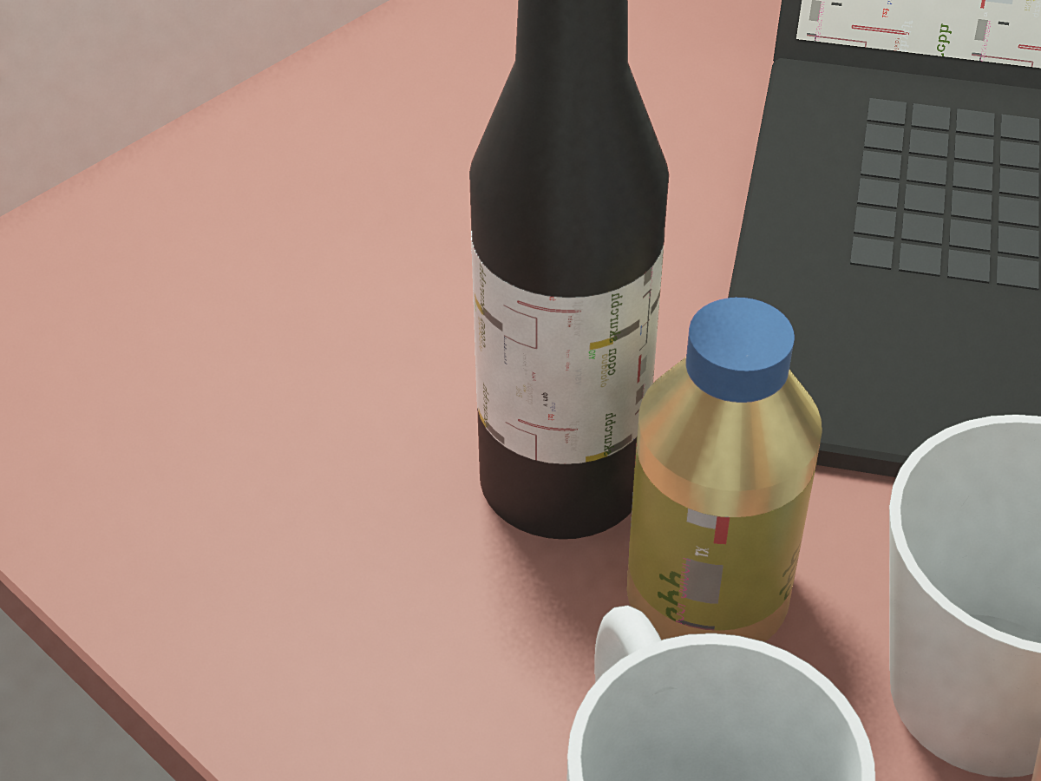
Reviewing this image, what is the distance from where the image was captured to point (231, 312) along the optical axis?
2.140 ft

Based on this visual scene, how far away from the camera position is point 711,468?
0.477 meters

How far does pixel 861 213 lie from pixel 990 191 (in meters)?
0.057

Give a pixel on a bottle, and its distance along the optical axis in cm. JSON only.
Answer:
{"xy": [723, 478], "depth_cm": 47.7}

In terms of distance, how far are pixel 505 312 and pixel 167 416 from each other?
171 mm

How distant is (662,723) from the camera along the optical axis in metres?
0.434

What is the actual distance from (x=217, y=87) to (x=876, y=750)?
0.424m

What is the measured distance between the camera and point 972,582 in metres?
0.536

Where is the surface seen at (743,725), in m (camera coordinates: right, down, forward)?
(0.059, 0.088, 0.433)

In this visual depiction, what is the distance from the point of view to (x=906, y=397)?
1.977 ft

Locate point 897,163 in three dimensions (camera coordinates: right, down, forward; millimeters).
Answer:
(159, -96, 695)

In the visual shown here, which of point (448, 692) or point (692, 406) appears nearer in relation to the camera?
point (692, 406)

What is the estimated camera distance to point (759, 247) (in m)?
0.660

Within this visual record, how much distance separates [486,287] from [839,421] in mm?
160

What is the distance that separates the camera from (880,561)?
566mm

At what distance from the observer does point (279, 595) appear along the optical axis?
556mm

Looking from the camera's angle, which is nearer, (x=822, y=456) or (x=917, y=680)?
(x=917, y=680)

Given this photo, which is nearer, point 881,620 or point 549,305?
point 549,305
